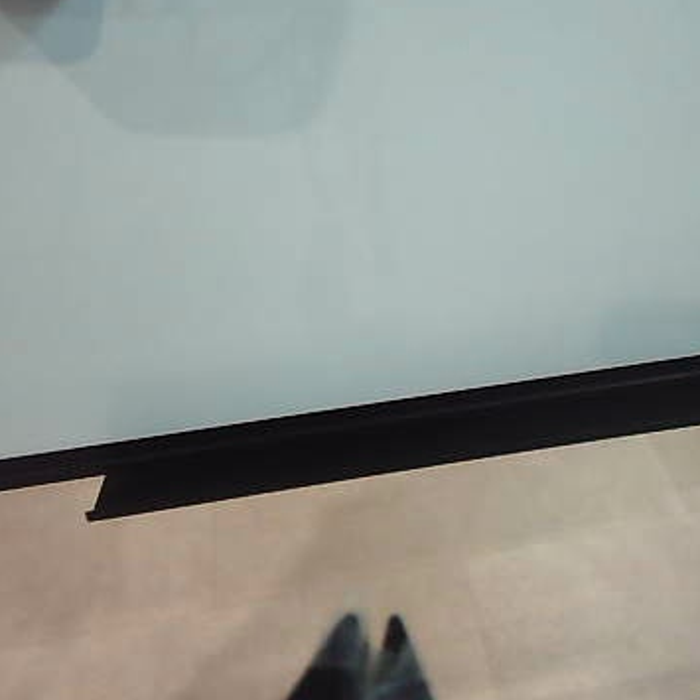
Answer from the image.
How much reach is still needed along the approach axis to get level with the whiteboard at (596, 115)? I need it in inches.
Approximately 10 inches.

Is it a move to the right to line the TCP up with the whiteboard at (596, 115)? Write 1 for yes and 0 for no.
1

